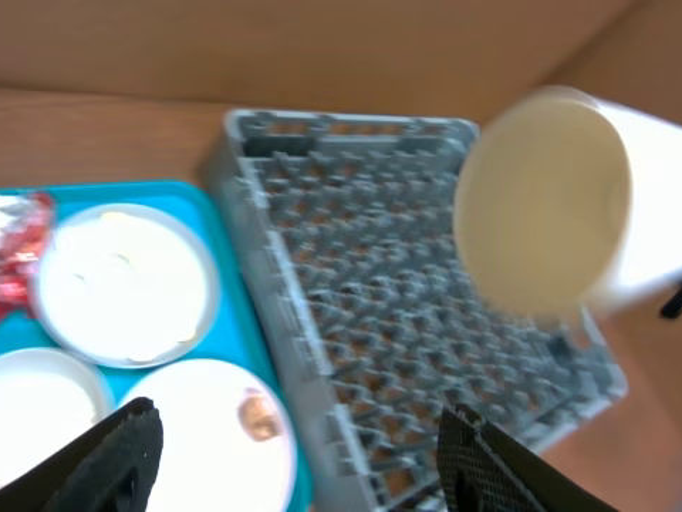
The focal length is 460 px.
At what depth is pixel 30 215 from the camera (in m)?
0.400

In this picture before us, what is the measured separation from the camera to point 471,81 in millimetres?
888

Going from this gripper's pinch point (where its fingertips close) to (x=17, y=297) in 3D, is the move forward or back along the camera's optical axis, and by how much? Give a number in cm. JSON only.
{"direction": "forward", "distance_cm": 29.4}

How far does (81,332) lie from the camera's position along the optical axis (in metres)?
0.430

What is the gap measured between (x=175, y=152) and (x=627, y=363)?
0.916m

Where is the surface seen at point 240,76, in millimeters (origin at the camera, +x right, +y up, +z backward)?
(-143, 255, -644)

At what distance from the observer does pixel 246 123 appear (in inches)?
21.88

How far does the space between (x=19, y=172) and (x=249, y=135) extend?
0.265 metres

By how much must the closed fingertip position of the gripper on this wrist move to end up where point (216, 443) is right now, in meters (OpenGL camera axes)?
(-0.117, -0.155, -0.360)

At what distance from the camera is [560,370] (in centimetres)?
76.1

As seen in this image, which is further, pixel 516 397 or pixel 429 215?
pixel 429 215

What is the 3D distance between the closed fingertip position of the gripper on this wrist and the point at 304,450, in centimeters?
42.6

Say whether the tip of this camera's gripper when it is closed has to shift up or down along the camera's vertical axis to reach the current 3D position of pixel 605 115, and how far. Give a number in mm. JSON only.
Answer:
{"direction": "up", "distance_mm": 79}

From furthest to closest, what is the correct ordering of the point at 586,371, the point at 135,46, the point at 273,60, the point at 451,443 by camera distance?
the point at 586,371, the point at 273,60, the point at 135,46, the point at 451,443

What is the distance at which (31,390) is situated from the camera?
38.1cm

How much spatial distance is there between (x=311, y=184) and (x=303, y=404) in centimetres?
32.4

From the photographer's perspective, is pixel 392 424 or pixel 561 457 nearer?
pixel 392 424

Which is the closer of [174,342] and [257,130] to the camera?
[174,342]

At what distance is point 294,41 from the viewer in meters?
0.626

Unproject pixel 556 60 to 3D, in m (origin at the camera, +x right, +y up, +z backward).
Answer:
(0.418, 0.382, -0.937)

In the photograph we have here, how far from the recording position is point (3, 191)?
43.7 centimetres

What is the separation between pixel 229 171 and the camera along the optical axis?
0.537 m

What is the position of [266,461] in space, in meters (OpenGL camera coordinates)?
(-0.078, -0.213, -0.472)

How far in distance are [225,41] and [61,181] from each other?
0.266 metres

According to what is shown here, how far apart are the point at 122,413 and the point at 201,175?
0.546 meters

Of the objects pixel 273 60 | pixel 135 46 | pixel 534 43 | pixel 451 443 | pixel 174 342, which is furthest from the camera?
pixel 534 43

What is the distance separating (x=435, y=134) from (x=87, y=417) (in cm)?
66.5
